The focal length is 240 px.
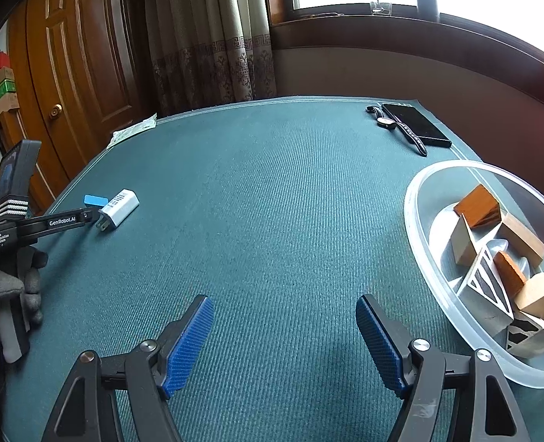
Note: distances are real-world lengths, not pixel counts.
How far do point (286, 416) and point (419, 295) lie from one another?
11.2cm

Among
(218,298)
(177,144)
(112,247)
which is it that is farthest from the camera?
(177,144)

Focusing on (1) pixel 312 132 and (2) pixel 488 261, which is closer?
(2) pixel 488 261

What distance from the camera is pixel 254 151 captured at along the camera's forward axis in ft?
0.991

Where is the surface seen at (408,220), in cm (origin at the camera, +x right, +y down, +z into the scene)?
(9.0, -0.2, 13.8)

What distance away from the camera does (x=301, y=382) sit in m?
0.106

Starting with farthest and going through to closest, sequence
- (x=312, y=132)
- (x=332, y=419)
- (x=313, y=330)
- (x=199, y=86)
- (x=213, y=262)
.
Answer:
(x=199, y=86)
(x=312, y=132)
(x=213, y=262)
(x=313, y=330)
(x=332, y=419)

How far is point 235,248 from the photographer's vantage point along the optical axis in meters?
0.184

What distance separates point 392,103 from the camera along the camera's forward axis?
1.264 ft

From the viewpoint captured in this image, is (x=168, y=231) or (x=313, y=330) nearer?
(x=313, y=330)

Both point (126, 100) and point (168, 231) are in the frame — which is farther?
point (126, 100)

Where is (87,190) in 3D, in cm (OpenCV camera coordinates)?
(-33.8, -6.2, 33.1)

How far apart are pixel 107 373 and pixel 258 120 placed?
16.18 inches

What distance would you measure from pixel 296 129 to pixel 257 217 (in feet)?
0.651

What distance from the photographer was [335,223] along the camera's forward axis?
188mm

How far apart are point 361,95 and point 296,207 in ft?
2.082

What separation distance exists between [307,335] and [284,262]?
0.057 meters

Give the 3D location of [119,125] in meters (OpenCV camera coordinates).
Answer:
(-0.805, -0.510, 0.978)

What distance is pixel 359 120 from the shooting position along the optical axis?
0.348 metres

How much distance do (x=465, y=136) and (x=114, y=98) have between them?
4.804 feet

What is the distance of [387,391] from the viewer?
91 millimetres

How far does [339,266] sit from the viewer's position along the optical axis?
158 mm

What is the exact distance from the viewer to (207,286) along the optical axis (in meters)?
0.161
